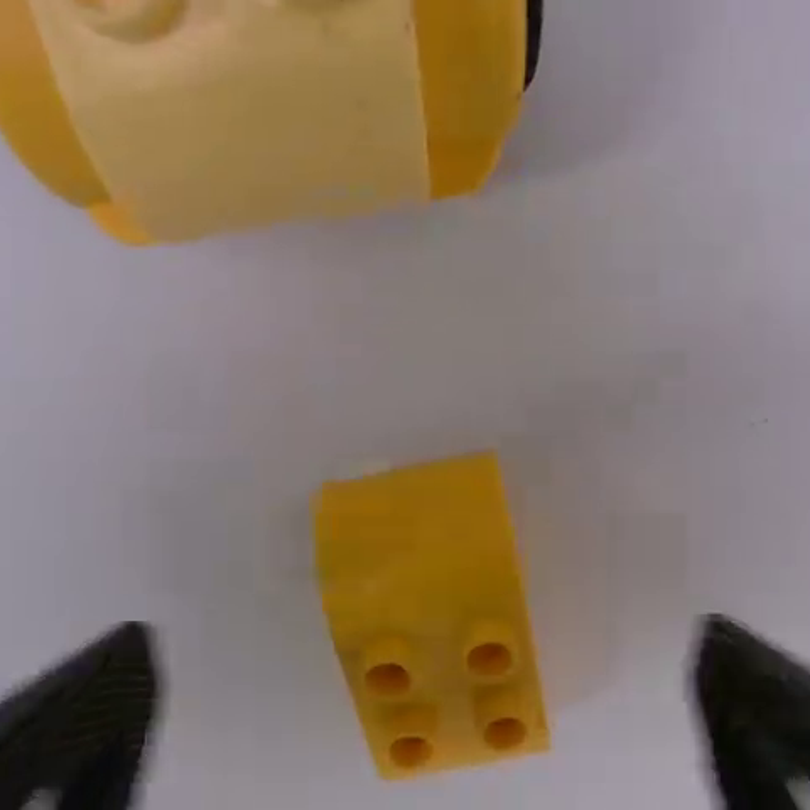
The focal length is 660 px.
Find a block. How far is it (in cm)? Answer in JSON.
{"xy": [422, 594], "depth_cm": 9.7}
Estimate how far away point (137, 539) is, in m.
0.118
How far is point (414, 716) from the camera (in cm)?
10.5
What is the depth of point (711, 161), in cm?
9.8
